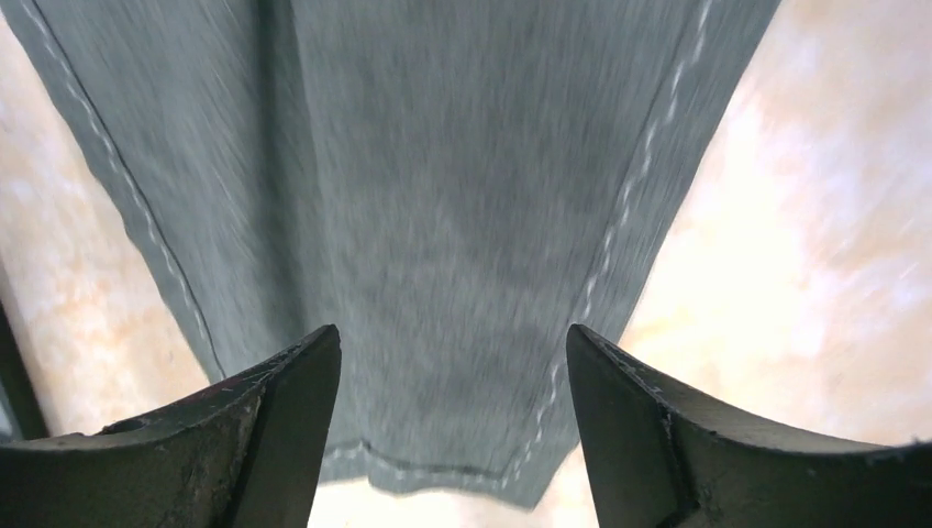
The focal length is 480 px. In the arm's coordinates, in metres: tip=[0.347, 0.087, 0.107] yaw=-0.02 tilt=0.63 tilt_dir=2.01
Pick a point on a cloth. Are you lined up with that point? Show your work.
Cloth: at (396, 169)
Spot straight below the gripper: (512, 255)
Gap right in the picture ≈ -0.059 m
Gap up in the picture ≈ 0.039 m
Picture right, in the arm's axes = (cos(yaw), sin(yaw)) = (cos(-0.02), sin(-0.02)) = (1.000, -0.020)
Picture up, in the arm's axes = (-sin(yaw), cos(yaw)) = (0.020, 1.000)
Move = gap right * picture right + gap up * picture up = -0.059 * (1.000, -0.020) + 0.039 * (0.020, 1.000) = (-0.058, 0.040) m
Goal = tip + move = (0.347, 0.087) + (-0.058, 0.040) = (0.289, 0.127) m
Length of the move = sqrt((-0.058)^2 + 0.040^2) = 0.070 m
Lined up (within 0.02 m)? 0.070 >= 0.02, so no
